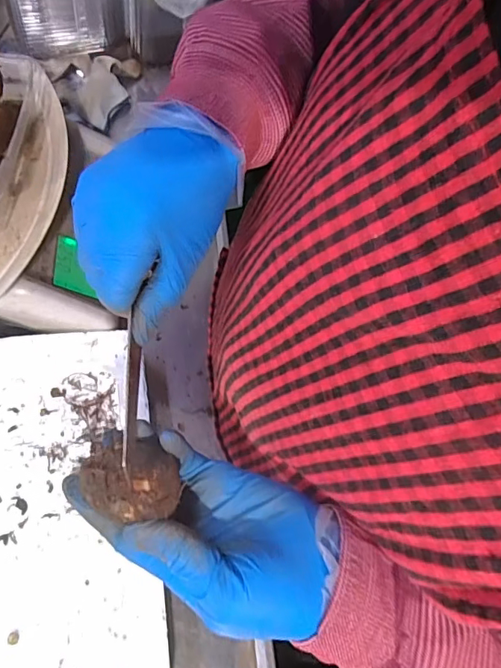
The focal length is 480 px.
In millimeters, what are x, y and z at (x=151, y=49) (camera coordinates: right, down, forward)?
(-139, -393, 623)

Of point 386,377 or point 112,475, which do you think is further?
point 112,475

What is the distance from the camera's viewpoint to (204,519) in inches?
10.45

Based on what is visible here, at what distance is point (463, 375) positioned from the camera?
0.174 meters

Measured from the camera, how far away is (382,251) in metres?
0.182

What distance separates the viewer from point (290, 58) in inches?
10.06

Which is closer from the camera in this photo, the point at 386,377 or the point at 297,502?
the point at 386,377

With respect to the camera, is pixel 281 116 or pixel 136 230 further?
pixel 281 116

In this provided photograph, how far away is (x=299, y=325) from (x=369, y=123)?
8.8 cm

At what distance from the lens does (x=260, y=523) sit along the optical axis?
263 millimetres

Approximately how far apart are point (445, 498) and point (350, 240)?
9.6 centimetres

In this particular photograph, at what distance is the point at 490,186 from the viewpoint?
158mm

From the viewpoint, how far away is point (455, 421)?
0.176m

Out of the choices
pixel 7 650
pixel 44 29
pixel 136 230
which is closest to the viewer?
pixel 136 230

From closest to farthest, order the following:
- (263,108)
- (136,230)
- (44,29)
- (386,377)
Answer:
(386,377) → (136,230) → (263,108) → (44,29)

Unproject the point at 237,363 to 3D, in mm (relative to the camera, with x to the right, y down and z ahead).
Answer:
(-10, 15, 280)

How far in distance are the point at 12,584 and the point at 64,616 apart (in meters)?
0.046

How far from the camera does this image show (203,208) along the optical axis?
0.798ft

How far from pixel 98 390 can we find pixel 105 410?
2.1cm

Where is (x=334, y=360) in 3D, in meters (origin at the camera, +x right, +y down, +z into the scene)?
(0.032, 0.009, 0.213)

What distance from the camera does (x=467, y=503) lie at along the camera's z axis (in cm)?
17.8

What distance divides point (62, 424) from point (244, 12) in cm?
34.0

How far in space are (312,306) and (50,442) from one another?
294mm
